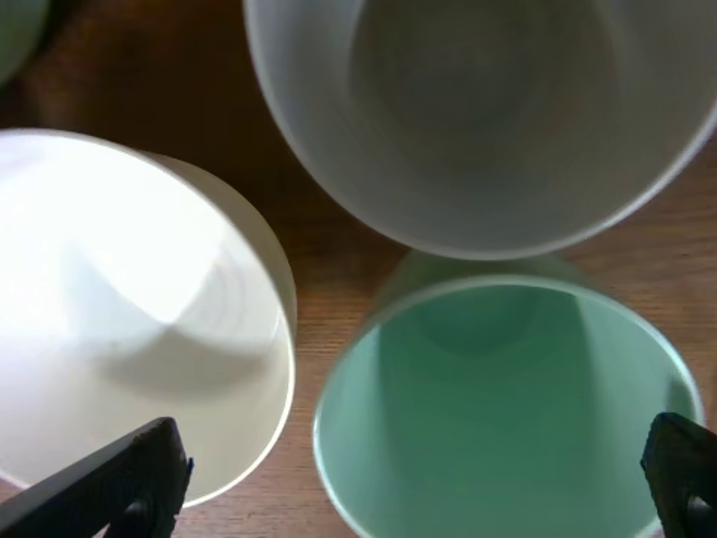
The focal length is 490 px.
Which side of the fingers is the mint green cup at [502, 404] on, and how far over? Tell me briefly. From here, 2.8 centimeters to the right.
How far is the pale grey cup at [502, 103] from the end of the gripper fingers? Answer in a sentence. I'd put it at 10.8 centimeters.
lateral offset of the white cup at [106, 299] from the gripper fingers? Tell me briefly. Looks like 11.7 centimeters to the left.
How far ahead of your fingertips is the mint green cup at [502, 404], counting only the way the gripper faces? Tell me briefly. Roughly 5.5 centimeters.
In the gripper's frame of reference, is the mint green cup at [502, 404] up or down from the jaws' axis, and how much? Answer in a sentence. It's 3.9 centimeters down in the gripper's frame.
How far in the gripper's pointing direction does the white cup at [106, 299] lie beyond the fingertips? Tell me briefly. 8.5 centimeters more.
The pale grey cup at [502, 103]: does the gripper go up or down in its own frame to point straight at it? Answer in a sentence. It's up in the gripper's frame.
